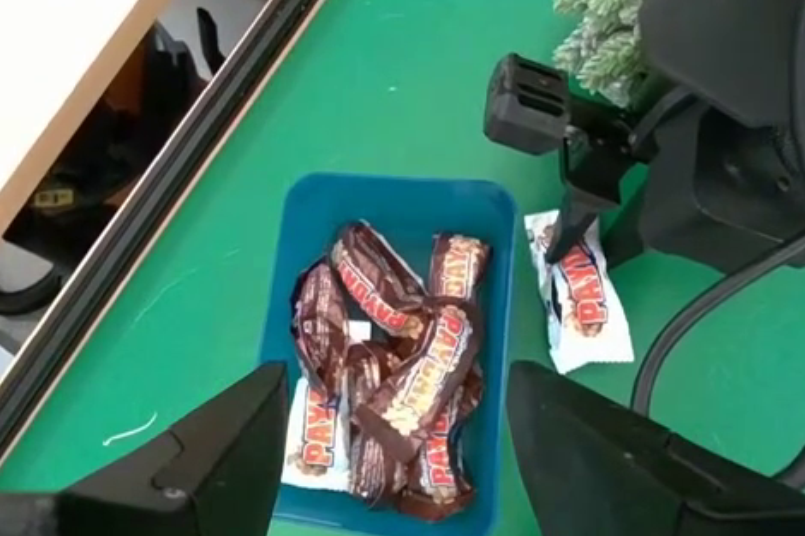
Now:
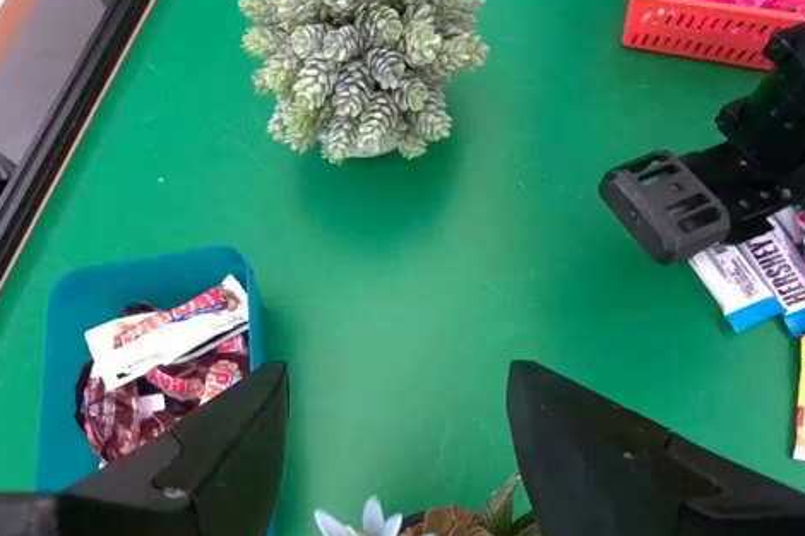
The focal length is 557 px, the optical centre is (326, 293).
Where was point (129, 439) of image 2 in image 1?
[340, 365]
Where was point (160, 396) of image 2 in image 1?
[367, 327]
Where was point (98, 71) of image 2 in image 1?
out of view
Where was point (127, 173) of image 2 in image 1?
[355, 75]
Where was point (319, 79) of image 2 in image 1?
hidden
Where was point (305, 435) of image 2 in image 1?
hidden
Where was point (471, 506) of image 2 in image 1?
hidden
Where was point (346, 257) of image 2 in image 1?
hidden
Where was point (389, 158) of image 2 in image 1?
hidden
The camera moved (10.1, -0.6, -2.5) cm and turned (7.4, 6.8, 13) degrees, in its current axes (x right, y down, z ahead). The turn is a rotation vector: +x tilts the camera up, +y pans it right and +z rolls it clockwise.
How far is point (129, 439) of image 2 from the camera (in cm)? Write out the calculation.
Match in image 1: (340, 365)
Lens distortion: small
Corrected for the turn = (340, 365) rotated by (-7.4, -6.8, -13) degrees = (298, 442)
Disparity in x = 298 − 129 = 169 px
Pixels from centre = 298 − 326 = -28 px
Depth = (focal length × move right − pixels from centre × move ahead) ÷ disparity = (557 × 10.1 − (-28) × (-2.5)) ÷ 169 = (5625.7 − 70) ÷ 169 = 5555.7 ÷ 169 = 32.9 cm
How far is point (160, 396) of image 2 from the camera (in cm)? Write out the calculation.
Match in image 1: (367, 327)
Lens distortion: small
Corrected for the turn = (367, 327) rotated by (-7.4, -6.8, -13) degrees = (316, 397)
Disparity in x = 316 − 160 = 156 px
Pixels from centre = 316 − 326 = -10 px
Depth = (focal length × move right − pixels from centre × move ahead) ÷ disparity = (557 × 10.1 − (-10) × (-2.5)) ÷ 156 = (5625.7 − 25) ÷ 156 = 5600.7 ÷ 156 = 35.9 cm
